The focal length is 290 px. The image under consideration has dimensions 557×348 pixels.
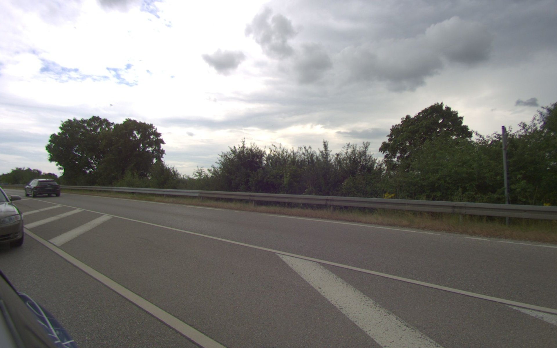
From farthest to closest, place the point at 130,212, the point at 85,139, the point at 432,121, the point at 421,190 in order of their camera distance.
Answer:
1. the point at 85,139
2. the point at 432,121
3. the point at 130,212
4. the point at 421,190

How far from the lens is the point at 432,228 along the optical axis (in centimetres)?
769

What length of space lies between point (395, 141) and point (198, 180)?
21.0m

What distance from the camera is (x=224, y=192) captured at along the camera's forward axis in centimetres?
1678

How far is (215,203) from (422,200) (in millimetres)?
9461

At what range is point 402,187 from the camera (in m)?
11.1

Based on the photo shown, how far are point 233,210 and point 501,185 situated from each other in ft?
31.2

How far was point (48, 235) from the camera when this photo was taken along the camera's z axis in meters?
7.52

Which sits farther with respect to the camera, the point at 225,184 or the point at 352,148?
the point at 225,184

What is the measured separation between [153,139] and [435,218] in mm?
33922

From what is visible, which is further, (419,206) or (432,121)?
(432,121)

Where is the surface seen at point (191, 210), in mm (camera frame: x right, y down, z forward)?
(-3654, 1619, 12872)

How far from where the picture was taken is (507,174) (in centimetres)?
765

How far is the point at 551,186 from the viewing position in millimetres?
7826

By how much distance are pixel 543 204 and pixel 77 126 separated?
47.4 m

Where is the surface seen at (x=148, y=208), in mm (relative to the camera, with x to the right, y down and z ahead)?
(-6150, 1682, 14106)

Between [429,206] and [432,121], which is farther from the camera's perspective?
[432,121]

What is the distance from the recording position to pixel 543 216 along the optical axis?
6701mm

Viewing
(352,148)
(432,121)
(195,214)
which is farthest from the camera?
(432,121)

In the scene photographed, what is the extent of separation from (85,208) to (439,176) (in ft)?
51.6

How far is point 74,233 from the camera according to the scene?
778 centimetres

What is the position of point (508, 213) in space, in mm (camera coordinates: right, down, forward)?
(5756, 977, 7118)

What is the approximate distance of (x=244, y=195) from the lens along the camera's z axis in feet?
43.6
